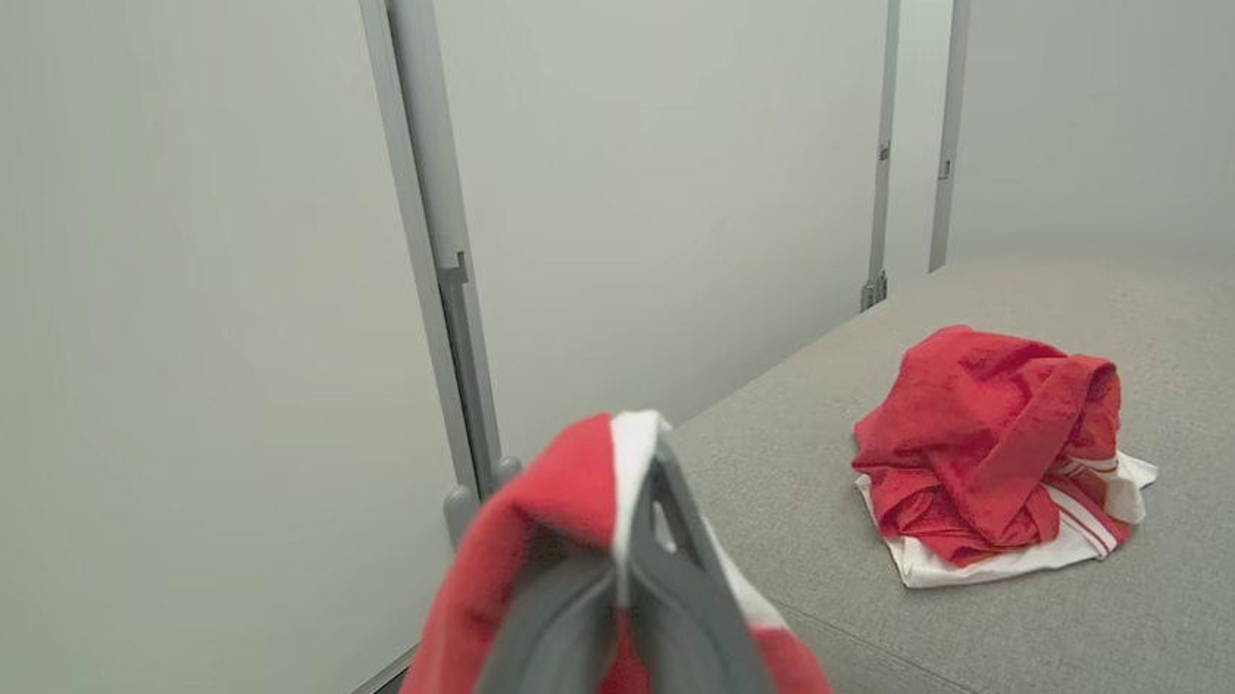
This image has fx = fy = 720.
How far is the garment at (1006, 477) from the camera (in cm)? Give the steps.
Physical size ≈ 15.8 cm
Endpoints: (977, 332), (1025, 571)
Size in the image = sqrt((1025 - 977)^2 + (571 - 332)^2) = 244 px
Depth = focal length * physical size / size in the image = 720 * 15.8 / 244 = 46.6 cm
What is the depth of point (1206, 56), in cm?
107.7
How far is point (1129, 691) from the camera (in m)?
0.375
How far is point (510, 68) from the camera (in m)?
0.761
